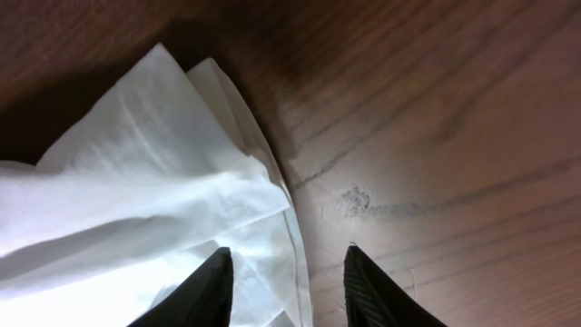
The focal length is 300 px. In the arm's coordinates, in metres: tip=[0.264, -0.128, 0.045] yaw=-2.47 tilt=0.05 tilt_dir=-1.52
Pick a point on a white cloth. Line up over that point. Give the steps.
White cloth: at (154, 187)
Going straight down, the gripper lands at: (285, 202)
Error right in the picture ≈ -0.054 m
Error up in the picture ≈ 0.012 m
Picture right, in the arm's axes = (cos(yaw), sin(yaw)) = (cos(-2.47), sin(-2.47)) = (-0.783, -0.622)
Picture up, in the arm's axes = (-sin(yaw), cos(yaw)) = (0.622, -0.783)
Move = error right · picture right + error up · picture up = -0.054 · (-0.783, -0.622) + 0.012 · (0.622, -0.783) = (0.050, 0.024) m
New position = tip + move = (0.264, -0.128) + (0.050, 0.024) = (0.314, -0.104) m
Length of the move = √(0.050² + 0.024²) = 0.055 m
Already lined up (within 0.02 m)? 0.055 ≥ 0.02, so no
